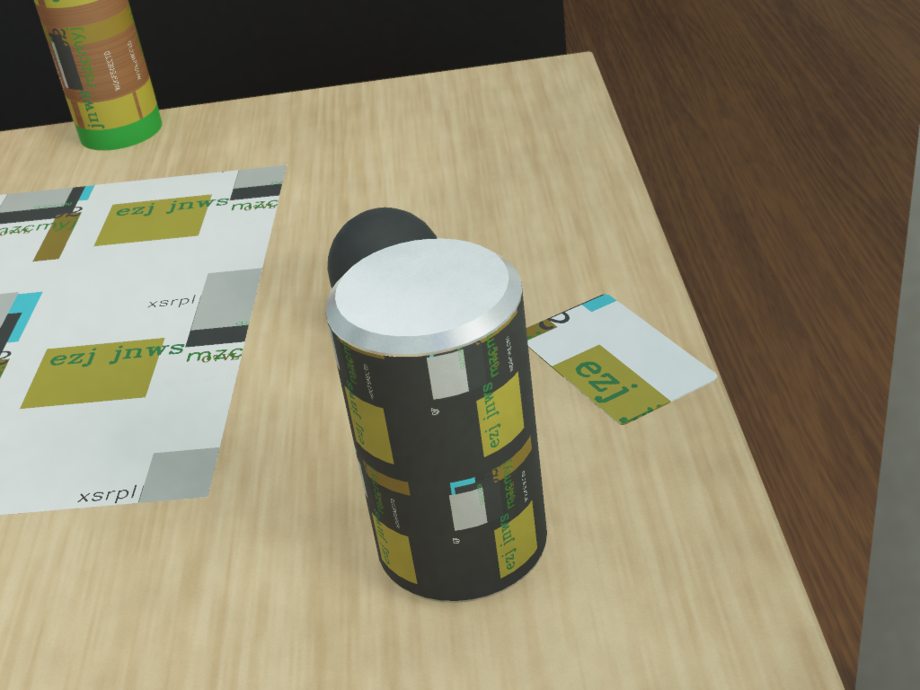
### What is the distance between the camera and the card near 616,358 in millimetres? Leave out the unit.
564

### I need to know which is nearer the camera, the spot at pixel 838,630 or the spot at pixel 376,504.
spot at pixel 376,504

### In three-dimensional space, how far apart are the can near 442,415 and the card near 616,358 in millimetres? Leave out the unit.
182

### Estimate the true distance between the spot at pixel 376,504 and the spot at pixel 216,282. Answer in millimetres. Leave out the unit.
257

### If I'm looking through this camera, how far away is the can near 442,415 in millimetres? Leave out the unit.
400

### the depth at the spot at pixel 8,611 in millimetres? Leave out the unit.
480

